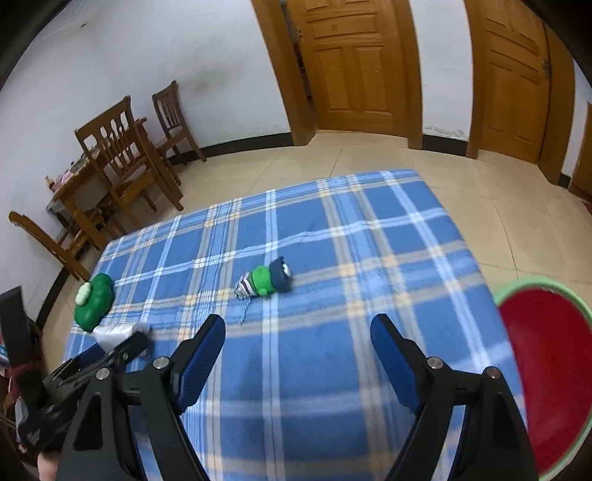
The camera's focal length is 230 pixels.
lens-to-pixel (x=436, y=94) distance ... 3.1 feet.
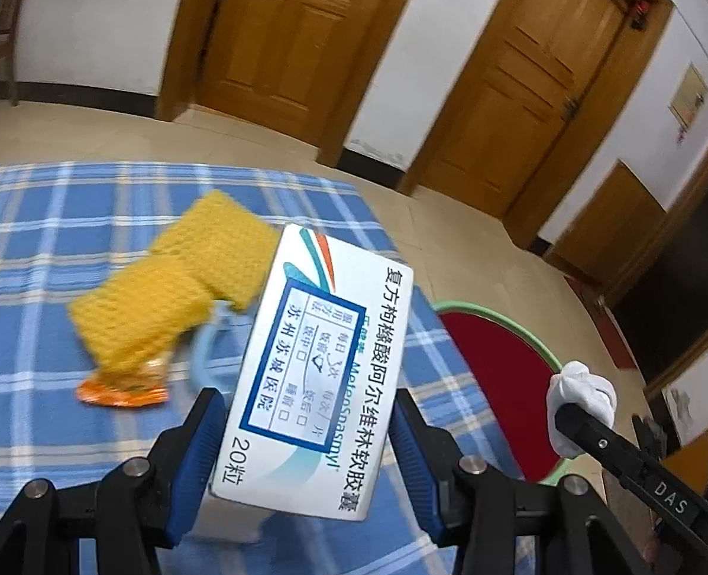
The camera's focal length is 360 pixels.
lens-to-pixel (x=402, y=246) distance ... 5.0 feet.
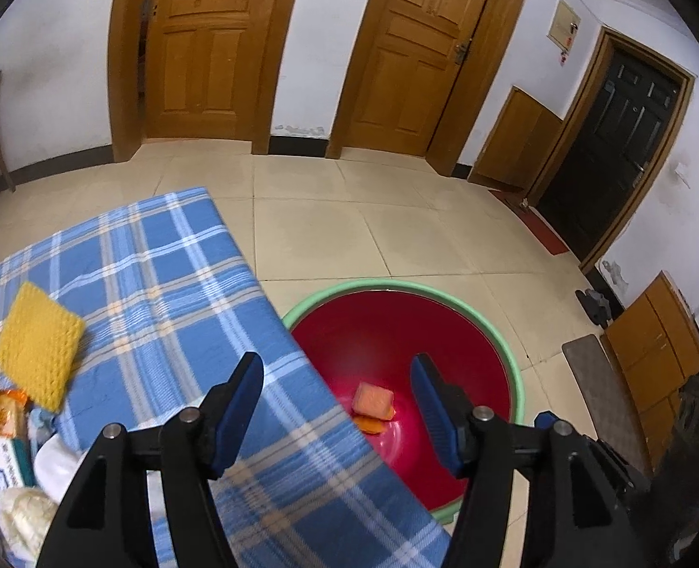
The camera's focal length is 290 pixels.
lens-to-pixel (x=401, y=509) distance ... 0.4 feet.
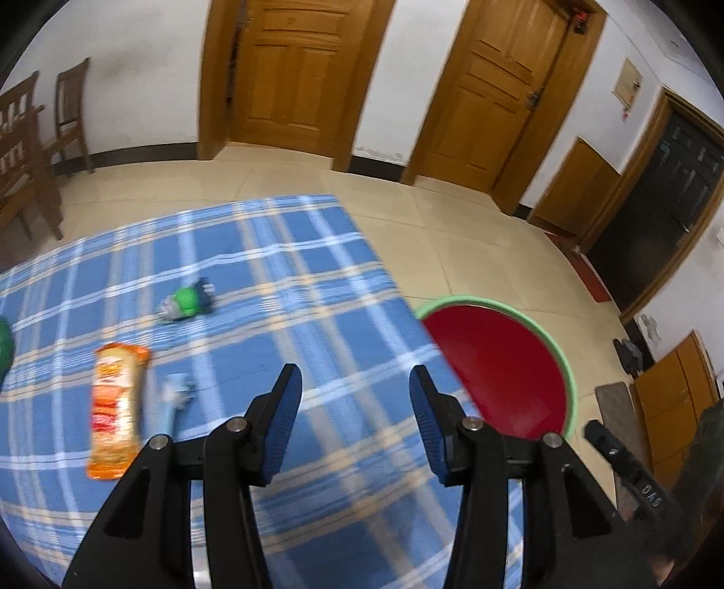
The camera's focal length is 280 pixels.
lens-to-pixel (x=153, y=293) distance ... 0.7 feet.
